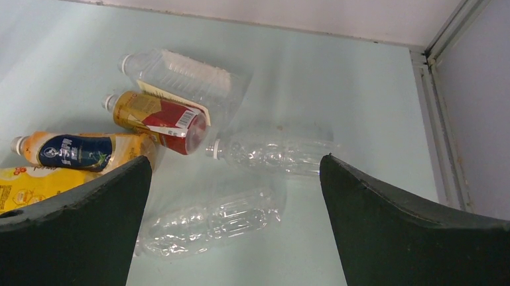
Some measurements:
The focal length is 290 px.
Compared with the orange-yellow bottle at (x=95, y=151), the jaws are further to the right in the image.
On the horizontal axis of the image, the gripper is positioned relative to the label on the right.
